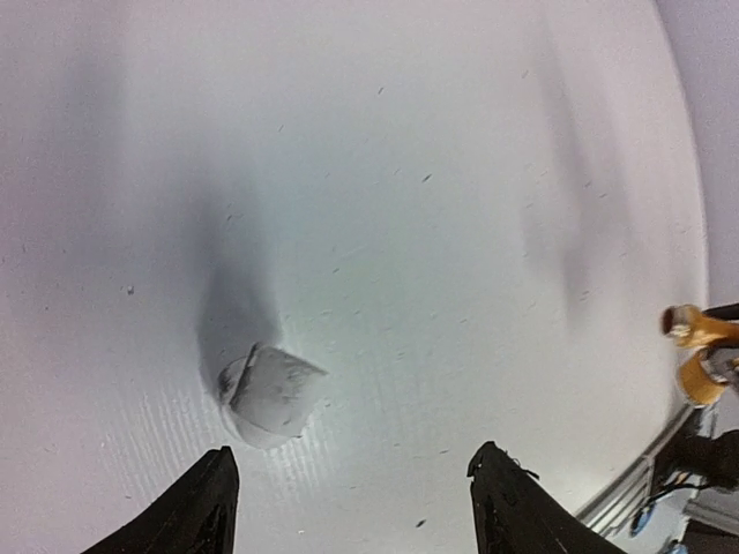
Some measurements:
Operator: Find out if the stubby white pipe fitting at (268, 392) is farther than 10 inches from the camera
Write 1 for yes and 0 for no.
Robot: 0
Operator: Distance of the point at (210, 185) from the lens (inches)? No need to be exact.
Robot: 7 inches
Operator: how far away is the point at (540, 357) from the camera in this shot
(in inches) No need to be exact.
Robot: 11 inches
